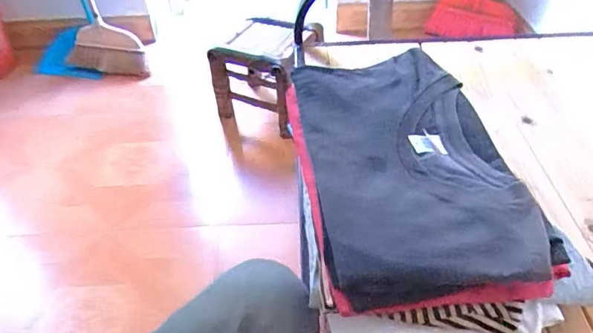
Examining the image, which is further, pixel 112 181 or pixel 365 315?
pixel 112 181

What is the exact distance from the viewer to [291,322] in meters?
0.48

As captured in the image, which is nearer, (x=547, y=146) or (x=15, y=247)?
(x=547, y=146)

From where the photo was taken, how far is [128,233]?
1.20m

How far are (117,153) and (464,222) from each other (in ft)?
3.94

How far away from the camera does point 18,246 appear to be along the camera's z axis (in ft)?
4.12

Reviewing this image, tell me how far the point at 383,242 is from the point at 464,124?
217 mm

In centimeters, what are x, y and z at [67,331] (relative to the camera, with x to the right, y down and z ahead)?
(-48.0, 34.7, 102.2)

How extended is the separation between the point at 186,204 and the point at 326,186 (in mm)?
877

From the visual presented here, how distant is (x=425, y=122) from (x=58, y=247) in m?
1.01

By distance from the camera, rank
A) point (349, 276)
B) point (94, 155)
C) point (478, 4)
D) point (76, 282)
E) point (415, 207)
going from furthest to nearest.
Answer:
1. point (478, 4)
2. point (94, 155)
3. point (76, 282)
4. point (415, 207)
5. point (349, 276)

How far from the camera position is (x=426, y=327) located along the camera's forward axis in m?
0.46

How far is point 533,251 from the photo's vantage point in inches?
17.14

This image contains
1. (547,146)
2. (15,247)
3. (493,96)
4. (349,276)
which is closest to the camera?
(349,276)

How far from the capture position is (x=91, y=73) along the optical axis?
1.88m

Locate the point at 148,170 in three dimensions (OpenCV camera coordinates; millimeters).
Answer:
(-425, 12, 1401)

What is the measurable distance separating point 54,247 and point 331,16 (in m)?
1.25

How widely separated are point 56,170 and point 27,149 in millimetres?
180

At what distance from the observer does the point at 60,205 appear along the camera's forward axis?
4.413ft

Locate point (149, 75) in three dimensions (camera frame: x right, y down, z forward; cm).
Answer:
(-54.6, -33.9, 181.1)

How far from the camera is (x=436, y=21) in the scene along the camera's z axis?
1.79m

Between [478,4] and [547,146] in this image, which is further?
[478,4]

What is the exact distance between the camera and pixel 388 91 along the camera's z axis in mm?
619
